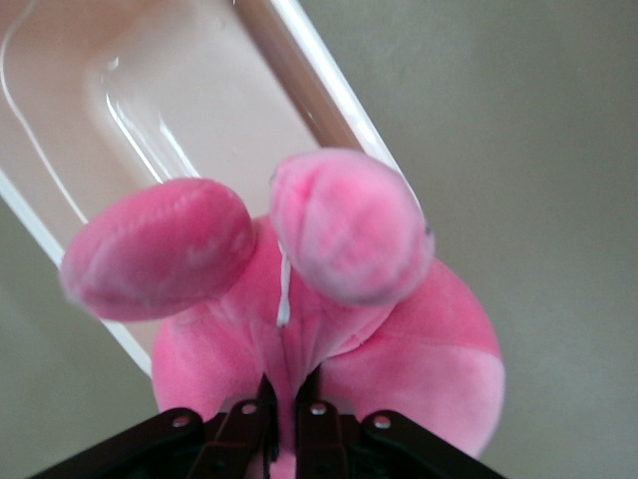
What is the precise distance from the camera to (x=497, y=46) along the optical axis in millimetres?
346

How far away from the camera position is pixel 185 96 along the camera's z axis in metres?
0.37

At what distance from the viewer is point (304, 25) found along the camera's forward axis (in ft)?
0.74

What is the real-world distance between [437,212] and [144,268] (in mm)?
306

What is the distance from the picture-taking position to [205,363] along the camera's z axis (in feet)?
0.47

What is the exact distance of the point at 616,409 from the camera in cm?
41.5

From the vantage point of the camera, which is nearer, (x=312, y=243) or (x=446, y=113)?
(x=312, y=243)

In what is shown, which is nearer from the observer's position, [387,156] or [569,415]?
[387,156]

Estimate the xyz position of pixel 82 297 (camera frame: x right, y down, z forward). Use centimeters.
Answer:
(-8.2, 1.9, 13.1)

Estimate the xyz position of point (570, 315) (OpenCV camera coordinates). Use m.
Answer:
(0.258, 0.077, 0.395)

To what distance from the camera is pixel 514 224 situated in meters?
0.38

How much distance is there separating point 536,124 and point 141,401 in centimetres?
52.4

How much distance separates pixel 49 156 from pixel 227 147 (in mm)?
153

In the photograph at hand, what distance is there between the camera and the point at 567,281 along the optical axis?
15.27 inches

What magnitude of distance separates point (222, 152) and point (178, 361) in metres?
0.27

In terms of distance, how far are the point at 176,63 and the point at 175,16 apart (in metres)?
0.04

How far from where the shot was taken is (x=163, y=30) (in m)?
0.36

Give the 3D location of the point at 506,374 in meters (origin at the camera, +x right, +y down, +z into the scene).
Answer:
(0.201, 0.145, 0.415)

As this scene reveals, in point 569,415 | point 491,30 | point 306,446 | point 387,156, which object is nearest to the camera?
point 306,446

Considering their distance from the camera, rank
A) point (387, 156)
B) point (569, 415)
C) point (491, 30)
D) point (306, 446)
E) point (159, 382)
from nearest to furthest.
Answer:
1. point (306, 446)
2. point (159, 382)
3. point (387, 156)
4. point (491, 30)
5. point (569, 415)

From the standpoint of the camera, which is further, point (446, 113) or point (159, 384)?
point (446, 113)

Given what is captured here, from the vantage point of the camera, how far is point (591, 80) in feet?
1.14

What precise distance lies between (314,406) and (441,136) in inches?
12.30
